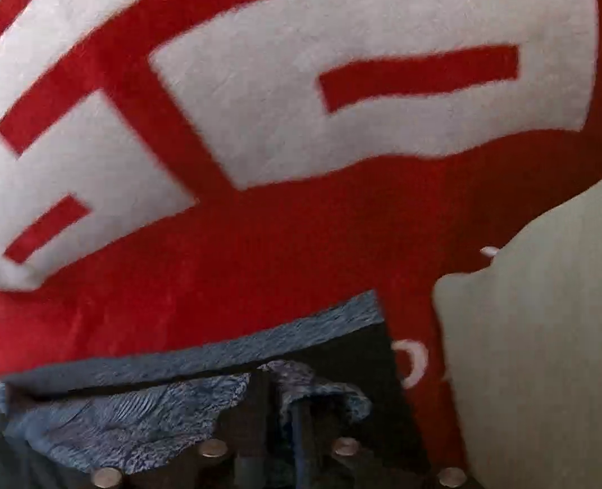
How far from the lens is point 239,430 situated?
0.081m

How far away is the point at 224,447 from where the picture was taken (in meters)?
0.073

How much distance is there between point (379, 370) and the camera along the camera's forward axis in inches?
5.86

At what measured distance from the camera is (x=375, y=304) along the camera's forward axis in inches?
6.47

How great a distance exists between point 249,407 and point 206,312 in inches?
3.86

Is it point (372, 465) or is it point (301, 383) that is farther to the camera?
point (301, 383)

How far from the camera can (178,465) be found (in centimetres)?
6.4

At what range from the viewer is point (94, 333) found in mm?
207

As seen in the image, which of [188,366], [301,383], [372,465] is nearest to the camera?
[372,465]

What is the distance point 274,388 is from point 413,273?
9.1 centimetres

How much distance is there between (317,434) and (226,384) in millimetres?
73

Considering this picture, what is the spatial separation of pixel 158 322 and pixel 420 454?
6.32 inches

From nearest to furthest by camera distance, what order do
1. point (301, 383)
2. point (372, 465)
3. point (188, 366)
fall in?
point (372, 465) < point (301, 383) < point (188, 366)

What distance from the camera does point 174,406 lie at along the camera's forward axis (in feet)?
0.481

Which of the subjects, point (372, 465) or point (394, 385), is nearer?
point (372, 465)

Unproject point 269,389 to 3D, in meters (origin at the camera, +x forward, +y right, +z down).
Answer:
(0.107, -0.010, 0.047)

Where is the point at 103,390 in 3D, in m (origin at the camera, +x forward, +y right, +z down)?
(0.184, -0.128, 0.092)

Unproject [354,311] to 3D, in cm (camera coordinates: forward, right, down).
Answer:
(16.6, 2.6, 3.2)

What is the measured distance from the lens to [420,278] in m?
0.163

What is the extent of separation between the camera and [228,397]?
0.460ft

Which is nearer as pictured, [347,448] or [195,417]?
[347,448]

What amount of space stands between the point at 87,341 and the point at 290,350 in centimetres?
15.4

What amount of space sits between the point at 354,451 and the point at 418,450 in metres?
0.075
